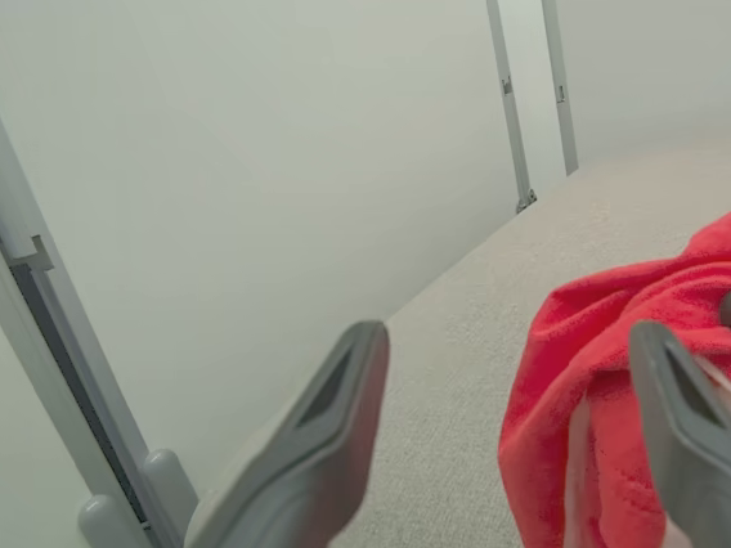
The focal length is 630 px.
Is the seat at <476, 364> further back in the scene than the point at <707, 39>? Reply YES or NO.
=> NO
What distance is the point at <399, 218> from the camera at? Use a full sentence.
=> Relative to the camera, the point at <399, 218> sits at a depth of 111.0 cm.
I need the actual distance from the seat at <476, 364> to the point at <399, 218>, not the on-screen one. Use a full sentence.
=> The straight-line distance between the seat at <476, 364> and the point at <399, 218> is 66.0 cm.
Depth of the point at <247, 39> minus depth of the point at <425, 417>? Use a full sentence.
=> The depth of the point at <247, 39> exceeds that of the point at <425, 417> by 42.1 cm.
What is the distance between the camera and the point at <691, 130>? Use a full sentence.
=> Measured from the camera, the point at <691, 130> is 110.1 cm away.
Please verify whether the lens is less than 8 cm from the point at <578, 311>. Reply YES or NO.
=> NO
